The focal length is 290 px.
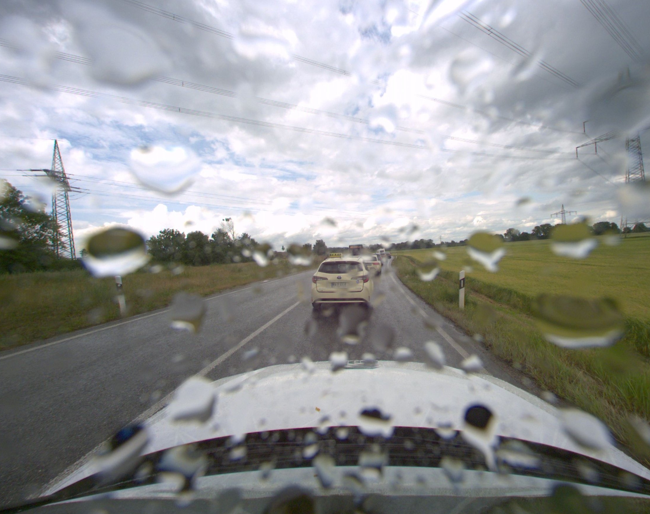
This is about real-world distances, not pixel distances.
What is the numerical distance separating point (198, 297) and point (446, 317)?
9183 millimetres

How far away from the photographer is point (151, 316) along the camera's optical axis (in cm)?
798

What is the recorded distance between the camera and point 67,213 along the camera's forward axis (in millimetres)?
56893

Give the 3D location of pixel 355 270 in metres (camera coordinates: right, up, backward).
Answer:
(0.84, -0.34, -7.40)

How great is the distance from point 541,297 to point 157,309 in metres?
12.6

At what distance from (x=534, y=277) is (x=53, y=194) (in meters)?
75.4

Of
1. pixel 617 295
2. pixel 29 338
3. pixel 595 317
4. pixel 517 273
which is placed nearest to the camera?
pixel 29 338

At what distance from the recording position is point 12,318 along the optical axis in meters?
10.2

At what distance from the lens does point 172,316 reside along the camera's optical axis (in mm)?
7877

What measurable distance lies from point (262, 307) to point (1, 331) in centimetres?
608

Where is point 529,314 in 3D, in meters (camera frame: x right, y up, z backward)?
(7.14, -1.95, -9.28)

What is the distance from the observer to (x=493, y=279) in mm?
15296

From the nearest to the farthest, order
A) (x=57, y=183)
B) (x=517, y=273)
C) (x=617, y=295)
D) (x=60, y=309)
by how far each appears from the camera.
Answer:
(x=617, y=295) → (x=60, y=309) → (x=517, y=273) → (x=57, y=183)

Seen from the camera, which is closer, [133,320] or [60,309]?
[133,320]

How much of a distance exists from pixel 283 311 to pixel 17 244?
4358 centimetres

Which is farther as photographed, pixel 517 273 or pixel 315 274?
pixel 517 273

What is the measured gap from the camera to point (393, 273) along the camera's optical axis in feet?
67.4

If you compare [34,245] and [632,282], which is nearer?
[632,282]

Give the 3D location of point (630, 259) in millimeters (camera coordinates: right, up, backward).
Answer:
(27495, -274, -23082)

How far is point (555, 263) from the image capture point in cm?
2496

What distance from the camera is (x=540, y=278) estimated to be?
15.0 metres

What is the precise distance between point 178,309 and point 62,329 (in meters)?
2.63

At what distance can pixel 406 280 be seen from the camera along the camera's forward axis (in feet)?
46.3
